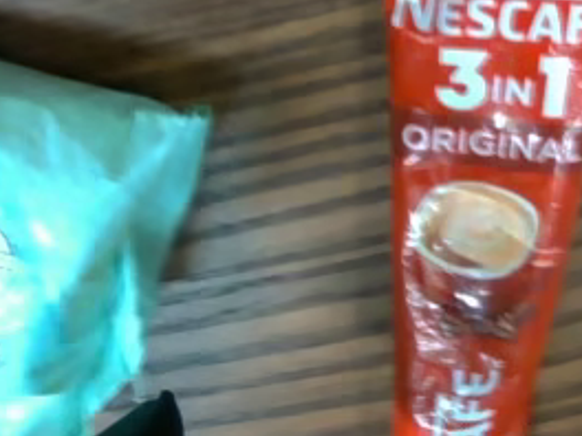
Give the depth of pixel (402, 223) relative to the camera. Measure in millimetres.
about 107 millimetres
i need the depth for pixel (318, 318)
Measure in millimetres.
about 129 millimetres
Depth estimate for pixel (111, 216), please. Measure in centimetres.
about 9.8 centimetres
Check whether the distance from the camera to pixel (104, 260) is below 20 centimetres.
yes
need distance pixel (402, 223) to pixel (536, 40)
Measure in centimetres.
about 3.4 centimetres
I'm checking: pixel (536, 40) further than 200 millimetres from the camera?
no
